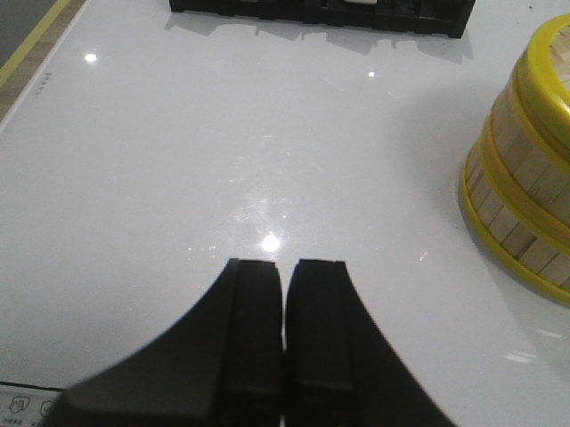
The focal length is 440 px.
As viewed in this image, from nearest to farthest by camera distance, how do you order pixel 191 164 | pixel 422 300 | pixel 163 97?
1. pixel 422 300
2. pixel 191 164
3. pixel 163 97

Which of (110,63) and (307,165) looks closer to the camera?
(307,165)

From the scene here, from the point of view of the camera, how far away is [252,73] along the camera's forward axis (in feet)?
1.782

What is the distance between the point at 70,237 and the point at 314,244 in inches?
8.55

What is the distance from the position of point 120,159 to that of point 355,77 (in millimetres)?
294

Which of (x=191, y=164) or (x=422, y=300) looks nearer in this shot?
(x=422, y=300)

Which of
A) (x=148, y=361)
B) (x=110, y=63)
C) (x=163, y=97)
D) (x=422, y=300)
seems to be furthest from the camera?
(x=110, y=63)

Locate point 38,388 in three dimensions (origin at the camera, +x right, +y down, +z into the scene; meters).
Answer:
(-0.176, 0.139, 0.313)

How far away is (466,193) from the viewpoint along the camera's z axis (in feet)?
1.370

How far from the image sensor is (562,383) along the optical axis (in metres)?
0.328

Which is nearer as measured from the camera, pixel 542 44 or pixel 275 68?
pixel 542 44

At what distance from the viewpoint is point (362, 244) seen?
396mm

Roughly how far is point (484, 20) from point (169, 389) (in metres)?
0.700

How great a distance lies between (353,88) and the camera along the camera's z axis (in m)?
0.532

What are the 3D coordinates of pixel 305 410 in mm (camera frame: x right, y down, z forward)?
(3, 36, 73)

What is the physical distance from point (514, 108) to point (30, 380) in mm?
412

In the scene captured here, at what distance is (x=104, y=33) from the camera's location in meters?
0.583

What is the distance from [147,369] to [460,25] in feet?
2.059

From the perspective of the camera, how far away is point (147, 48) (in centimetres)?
56.7

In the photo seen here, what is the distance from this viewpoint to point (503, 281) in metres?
0.378

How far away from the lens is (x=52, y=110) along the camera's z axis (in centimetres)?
48.9

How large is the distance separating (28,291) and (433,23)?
0.561 meters

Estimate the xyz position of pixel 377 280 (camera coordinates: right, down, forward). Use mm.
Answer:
(78, 75, 374)
